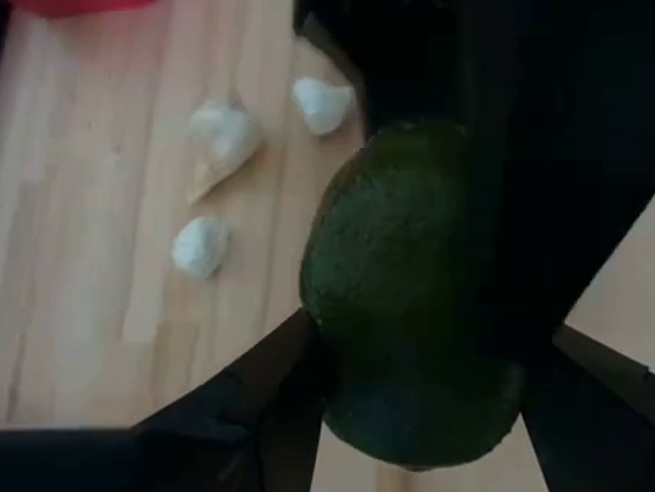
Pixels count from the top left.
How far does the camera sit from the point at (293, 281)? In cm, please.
Around 30.2 cm
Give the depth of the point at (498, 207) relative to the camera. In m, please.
Around 0.070 m
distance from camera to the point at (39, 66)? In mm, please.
Around 387 mm
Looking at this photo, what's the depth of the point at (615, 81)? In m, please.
Around 0.059 m
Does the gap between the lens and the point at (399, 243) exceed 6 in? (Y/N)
N
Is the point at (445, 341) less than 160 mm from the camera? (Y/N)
Y
